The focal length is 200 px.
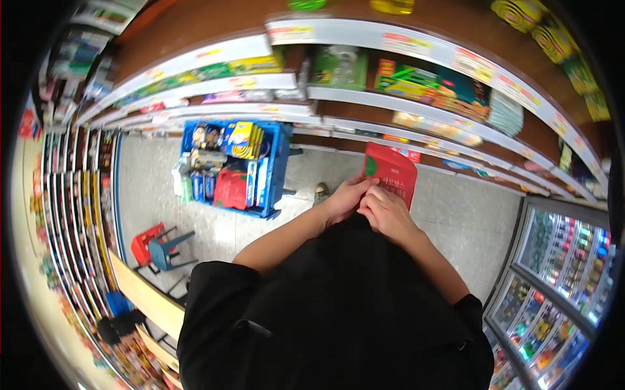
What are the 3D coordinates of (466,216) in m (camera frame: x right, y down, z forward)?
(1.329, 0.164, 1.447)

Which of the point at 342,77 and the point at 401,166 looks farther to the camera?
the point at 401,166

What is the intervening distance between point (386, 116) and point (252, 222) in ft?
4.70

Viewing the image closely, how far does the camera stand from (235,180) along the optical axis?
2.775ft

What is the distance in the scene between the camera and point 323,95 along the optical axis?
45.4cm

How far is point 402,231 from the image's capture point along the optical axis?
1.171 ft

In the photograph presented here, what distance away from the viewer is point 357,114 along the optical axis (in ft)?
2.15

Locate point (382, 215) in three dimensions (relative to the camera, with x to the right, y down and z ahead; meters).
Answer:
(0.117, 0.032, 0.365)

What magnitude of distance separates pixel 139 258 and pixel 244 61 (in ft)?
8.43

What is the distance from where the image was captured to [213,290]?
0.29 metres

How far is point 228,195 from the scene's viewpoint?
82.4 cm

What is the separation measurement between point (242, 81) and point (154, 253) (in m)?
2.10

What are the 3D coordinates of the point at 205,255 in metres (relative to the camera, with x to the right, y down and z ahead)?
(-1.313, 0.650, 1.961)

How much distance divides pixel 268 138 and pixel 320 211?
2.243 ft

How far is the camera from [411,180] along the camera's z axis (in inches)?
18.20

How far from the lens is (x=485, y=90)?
33.1 centimetres

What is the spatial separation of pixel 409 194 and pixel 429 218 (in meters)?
1.22

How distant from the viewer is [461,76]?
0.33 m

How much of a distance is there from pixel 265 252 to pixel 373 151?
32.7cm
